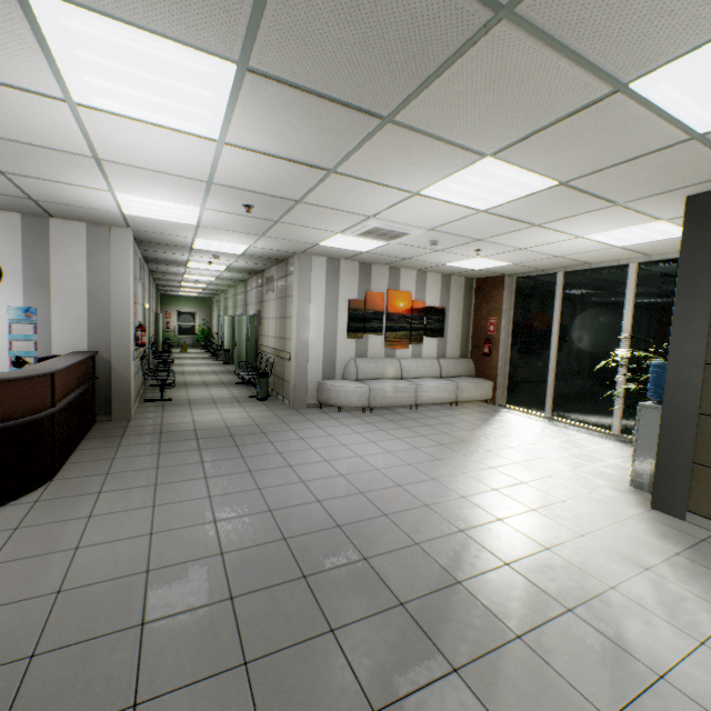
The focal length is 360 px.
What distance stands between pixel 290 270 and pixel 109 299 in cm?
348

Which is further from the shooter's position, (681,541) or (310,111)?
(681,541)

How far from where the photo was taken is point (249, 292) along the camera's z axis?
40.0ft

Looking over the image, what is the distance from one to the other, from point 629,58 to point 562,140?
2.72 ft

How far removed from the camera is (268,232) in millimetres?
5844

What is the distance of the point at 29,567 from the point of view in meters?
2.53

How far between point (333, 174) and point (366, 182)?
36 cm

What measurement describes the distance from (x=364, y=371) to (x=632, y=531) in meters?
5.45

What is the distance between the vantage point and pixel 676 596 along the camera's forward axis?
2541 mm

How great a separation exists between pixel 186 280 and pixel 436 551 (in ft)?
44.3

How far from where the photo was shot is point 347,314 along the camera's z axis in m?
8.05

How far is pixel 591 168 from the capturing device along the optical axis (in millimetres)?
3117

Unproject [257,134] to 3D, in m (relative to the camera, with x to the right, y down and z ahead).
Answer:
(-0.78, -1.75, 2.82)

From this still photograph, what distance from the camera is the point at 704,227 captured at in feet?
11.4

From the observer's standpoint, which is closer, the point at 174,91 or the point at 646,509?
the point at 174,91

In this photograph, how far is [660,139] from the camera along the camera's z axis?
2.62m

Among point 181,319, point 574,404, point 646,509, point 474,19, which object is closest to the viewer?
point 474,19

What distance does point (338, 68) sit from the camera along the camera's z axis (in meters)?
2.05

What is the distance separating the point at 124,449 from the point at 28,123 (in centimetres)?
377

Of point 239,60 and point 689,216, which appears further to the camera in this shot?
point 689,216

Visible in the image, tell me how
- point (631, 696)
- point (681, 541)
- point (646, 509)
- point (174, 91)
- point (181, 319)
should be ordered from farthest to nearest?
point (181, 319)
point (646, 509)
point (681, 541)
point (174, 91)
point (631, 696)

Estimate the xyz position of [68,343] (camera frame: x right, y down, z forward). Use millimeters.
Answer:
(-4689, -190, 5805)

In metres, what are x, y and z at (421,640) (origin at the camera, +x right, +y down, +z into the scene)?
(0.39, 1.67, 2.08)
